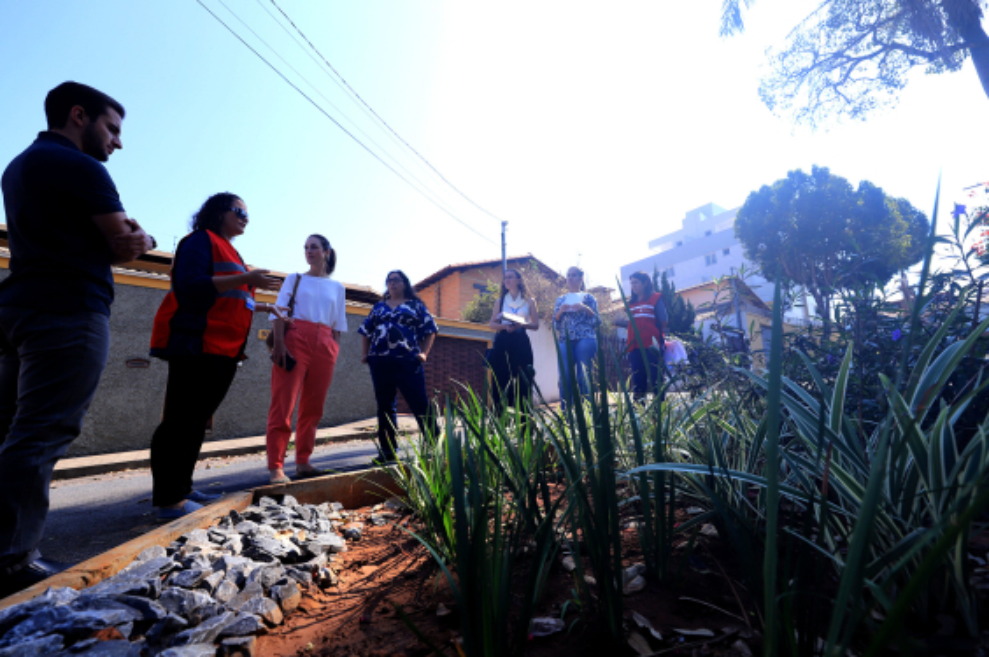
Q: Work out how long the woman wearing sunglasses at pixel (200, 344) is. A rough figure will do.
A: 5 feet
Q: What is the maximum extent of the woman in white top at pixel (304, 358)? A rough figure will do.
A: 5 feet
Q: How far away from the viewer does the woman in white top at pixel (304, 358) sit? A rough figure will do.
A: 12 feet
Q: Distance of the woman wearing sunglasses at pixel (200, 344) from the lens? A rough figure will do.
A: 10 feet
